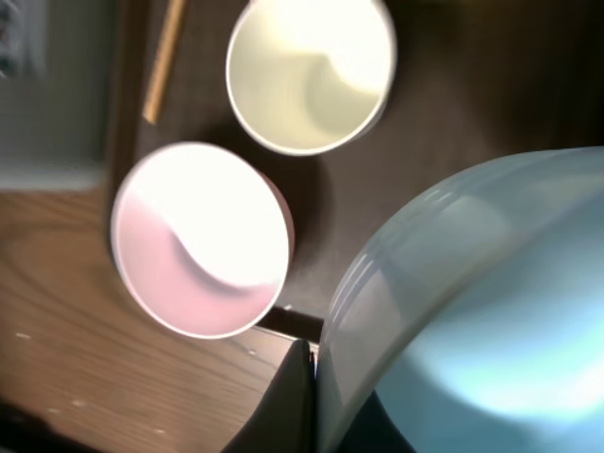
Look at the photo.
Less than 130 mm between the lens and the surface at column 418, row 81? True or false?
False.
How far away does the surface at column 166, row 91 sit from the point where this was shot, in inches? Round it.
Around 12 in.
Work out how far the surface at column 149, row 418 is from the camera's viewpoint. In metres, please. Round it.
Around 0.34 m.
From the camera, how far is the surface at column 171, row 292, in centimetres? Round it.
Around 29 cm.
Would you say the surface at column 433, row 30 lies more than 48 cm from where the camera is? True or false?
False.
